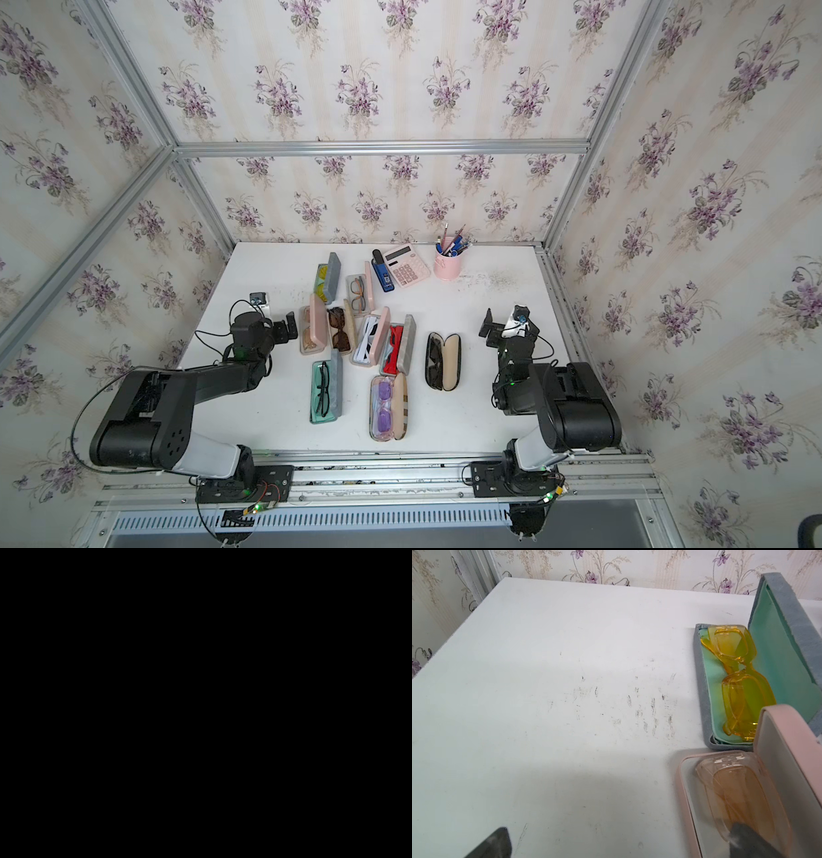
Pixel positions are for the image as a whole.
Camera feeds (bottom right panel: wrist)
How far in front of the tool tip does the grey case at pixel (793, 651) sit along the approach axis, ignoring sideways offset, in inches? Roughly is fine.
approximately 4 in

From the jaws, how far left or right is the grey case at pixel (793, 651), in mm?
right 131 mm

